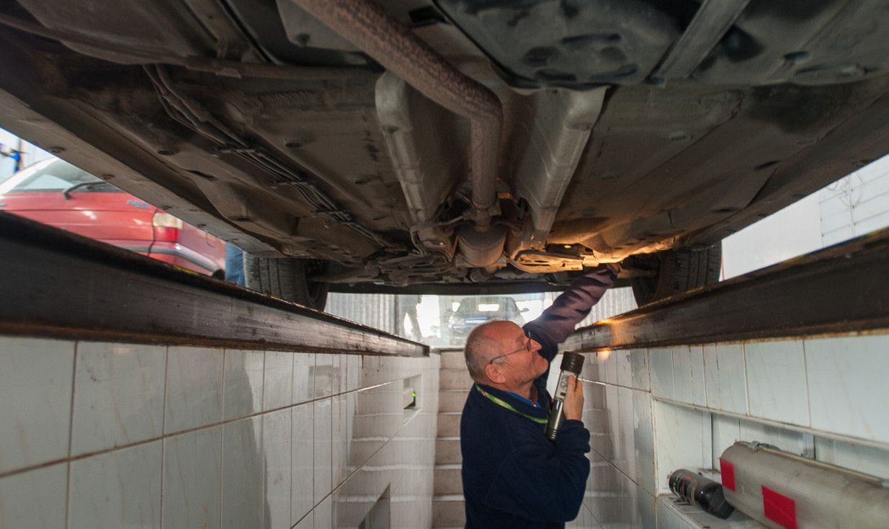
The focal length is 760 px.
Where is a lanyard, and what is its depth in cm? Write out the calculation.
Position in the image: (509, 406)
Opposite edges: (475, 388), (545, 423)
Size in the image = √((545 - 475)² + (423 - 388)²) = 78 px
Real size ≈ 24.2 cm
Distance = focal length × real size / size in the image = 760 × 24.2 / 78 = 235.8 cm
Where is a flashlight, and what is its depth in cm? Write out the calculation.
Position in the image: (561, 391)
Opposite edges: (548, 438), (574, 353)
Size in the image = √((574 - 548)² + (438 - 353)²) = 89 px
Real size ≈ 27.9 cm
Distance = focal length × real size / size in the image = 760 × 27.9 / 89 = 238.2 cm
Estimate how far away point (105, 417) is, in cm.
133.7
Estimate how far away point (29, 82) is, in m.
1.765
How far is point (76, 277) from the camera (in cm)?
130.9
